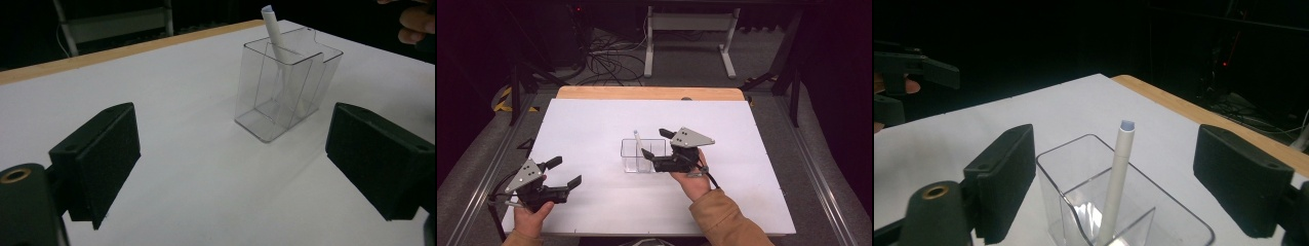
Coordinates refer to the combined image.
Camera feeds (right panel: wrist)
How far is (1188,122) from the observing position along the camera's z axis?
1.397ft

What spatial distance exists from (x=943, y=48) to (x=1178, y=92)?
151.0 centimetres

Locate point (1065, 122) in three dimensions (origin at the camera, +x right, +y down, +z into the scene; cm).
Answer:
(-4.8, 0.0, 41.8)

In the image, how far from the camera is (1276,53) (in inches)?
57.44

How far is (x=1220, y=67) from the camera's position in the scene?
1818 mm

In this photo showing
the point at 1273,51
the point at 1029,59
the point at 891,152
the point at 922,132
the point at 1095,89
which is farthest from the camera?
the point at 1273,51

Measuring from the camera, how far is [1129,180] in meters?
0.184

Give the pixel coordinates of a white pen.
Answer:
[1118, 180]

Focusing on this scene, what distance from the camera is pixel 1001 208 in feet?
0.215

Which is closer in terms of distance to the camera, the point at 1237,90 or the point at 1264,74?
the point at 1264,74

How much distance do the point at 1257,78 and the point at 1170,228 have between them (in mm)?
1870

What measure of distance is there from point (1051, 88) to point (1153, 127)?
26.2 cm

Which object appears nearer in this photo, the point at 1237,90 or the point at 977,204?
the point at 977,204

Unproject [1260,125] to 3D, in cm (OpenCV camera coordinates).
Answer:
(125.8, 2.1, 164.7)

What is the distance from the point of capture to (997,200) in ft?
0.208

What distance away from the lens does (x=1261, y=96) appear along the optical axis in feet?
5.165

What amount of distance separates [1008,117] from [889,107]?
0.241 meters

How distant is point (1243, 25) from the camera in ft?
3.018
